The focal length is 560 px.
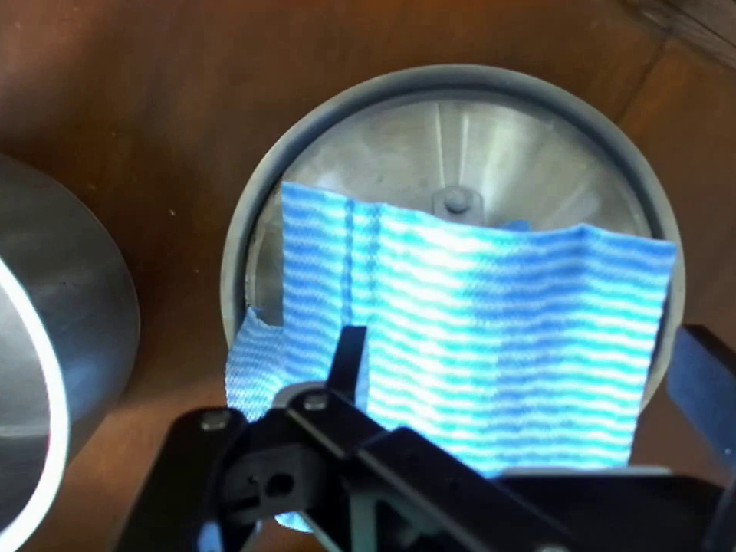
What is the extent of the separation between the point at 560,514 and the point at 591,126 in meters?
0.167

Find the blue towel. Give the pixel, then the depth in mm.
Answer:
(474, 307), 174 mm

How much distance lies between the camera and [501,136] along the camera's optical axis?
217mm

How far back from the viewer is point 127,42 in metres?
0.222

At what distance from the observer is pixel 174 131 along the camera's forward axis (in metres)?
0.230

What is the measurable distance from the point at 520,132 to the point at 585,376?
9.7 cm

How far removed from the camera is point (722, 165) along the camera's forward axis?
216mm

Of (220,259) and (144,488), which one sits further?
(220,259)

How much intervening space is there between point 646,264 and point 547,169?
68mm

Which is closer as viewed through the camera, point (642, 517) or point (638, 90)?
point (642, 517)

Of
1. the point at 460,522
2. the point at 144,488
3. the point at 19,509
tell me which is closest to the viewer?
the point at 460,522

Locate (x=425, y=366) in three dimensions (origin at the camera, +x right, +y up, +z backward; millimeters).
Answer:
(19, -30, -184)

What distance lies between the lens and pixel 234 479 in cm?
10.1

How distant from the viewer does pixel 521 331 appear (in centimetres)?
17.6

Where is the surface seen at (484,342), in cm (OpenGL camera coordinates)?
(3.7, -2.1, -17.7)

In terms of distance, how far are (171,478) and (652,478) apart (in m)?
0.080

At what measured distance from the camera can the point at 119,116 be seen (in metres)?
0.230

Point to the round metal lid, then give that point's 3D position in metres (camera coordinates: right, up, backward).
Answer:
(558, 161), at (0.076, 0.046, -0.218)

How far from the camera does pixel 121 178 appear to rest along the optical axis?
237 millimetres
